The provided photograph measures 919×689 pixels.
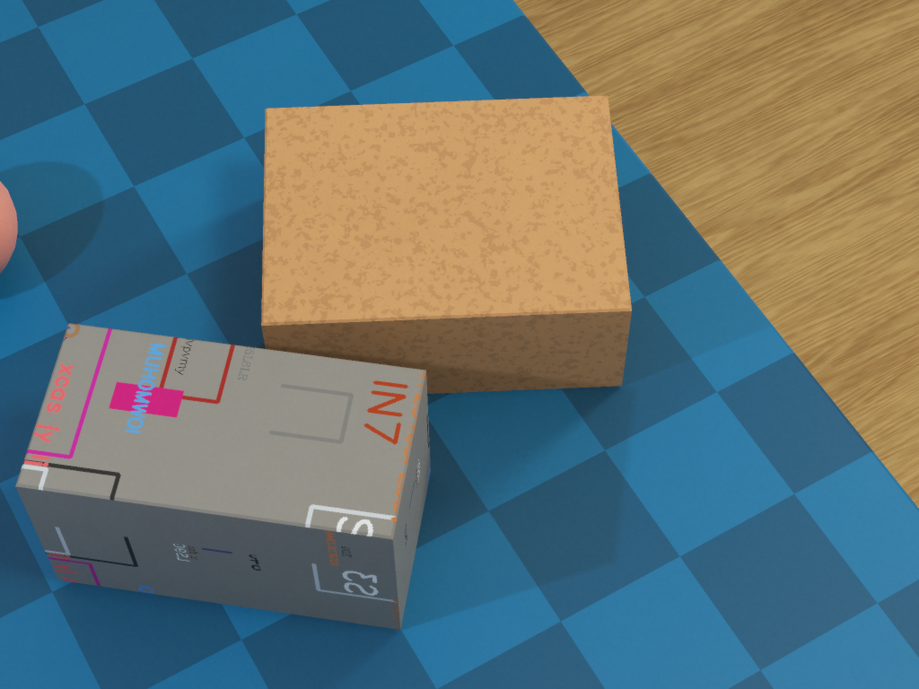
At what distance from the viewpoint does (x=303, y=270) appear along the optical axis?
2.169 feet

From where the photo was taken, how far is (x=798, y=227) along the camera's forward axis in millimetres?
1784

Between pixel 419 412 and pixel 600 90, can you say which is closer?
pixel 419 412

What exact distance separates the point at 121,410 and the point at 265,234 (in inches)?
3.85

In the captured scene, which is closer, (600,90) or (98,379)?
(98,379)

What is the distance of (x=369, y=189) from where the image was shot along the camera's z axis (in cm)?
68.1

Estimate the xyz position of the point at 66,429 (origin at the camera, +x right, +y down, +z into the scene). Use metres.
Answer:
(-0.131, 0.028, 0.604)

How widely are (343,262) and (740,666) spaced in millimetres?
202

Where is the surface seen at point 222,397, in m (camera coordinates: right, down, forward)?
(-0.080, 0.018, 0.610)

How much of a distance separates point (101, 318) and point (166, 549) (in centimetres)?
13.4

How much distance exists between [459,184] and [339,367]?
0.103 m

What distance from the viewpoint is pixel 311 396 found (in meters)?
0.610

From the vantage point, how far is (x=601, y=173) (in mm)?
684

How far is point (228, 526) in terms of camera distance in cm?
59.3

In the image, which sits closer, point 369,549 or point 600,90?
point 369,549

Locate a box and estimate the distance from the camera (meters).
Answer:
(449,240), 0.668 meters

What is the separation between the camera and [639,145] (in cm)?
184.0

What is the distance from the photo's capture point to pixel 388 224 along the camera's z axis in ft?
2.205
